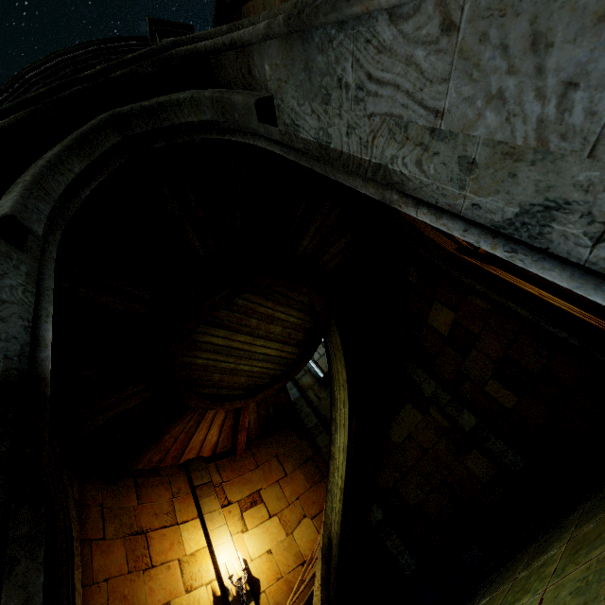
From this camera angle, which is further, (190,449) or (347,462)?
(190,449)

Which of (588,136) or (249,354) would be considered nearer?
(588,136)

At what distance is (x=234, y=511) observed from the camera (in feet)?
25.2

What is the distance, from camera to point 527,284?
5207 millimetres

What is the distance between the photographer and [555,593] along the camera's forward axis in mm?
3152

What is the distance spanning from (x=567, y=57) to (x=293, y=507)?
9.56 meters

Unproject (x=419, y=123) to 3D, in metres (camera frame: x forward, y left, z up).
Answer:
(0.97, -0.37, 0.57)

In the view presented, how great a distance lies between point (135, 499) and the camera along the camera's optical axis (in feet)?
22.1

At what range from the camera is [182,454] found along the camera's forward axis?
799cm

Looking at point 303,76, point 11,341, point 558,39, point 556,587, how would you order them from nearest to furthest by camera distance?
point 558,39 → point 11,341 → point 303,76 → point 556,587

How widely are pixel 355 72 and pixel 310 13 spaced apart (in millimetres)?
281

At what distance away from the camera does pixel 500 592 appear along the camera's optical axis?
183 inches

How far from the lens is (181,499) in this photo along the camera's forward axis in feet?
24.3

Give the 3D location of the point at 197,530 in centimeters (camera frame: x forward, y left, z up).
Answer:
(699, 243, -527)

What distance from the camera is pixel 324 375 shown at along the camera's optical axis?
10273 mm

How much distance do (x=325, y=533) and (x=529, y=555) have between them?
338cm

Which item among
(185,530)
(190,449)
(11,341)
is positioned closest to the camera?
(11,341)

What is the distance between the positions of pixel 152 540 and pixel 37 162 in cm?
750

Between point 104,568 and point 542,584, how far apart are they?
6.67 meters

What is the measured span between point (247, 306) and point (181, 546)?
5.47 m

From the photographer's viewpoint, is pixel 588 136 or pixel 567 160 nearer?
pixel 588 136

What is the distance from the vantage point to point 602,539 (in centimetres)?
332

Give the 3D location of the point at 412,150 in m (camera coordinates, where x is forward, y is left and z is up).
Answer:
(1.03, -0.38, 0.52)
